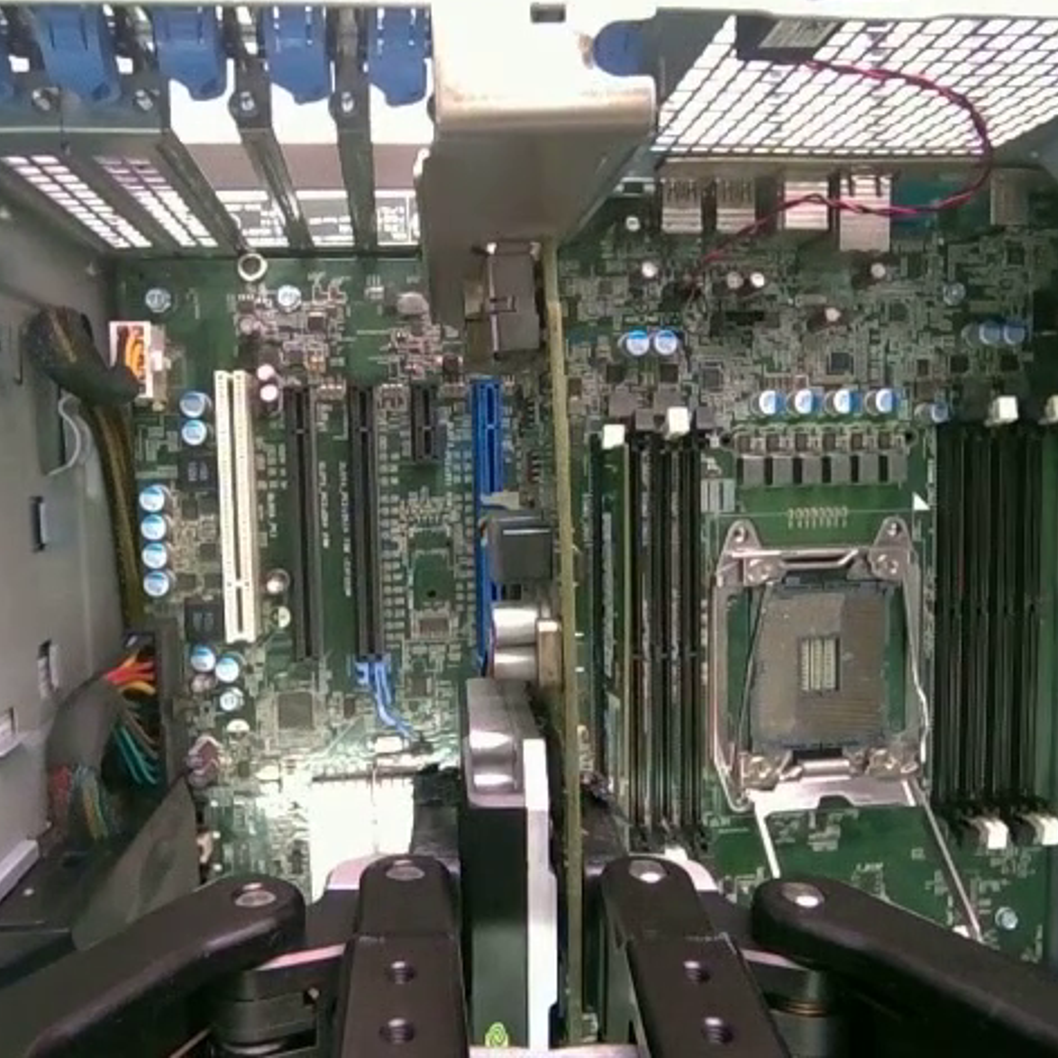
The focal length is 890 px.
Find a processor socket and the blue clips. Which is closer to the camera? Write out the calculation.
Processor socket: at (823, 668), depth ≈ 31.0 cm
Blue clips: at (198, 48), depth ≈ 16.6 cm
Compare the depths: 16.6 < 31.0
Closer: blue clips
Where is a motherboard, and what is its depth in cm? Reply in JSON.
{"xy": [333, 542], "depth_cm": 29.4}
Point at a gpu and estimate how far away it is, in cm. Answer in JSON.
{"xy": [511, 755], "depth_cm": 12.5}
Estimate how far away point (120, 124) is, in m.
0.178
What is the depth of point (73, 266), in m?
0.258
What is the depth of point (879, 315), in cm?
30.5
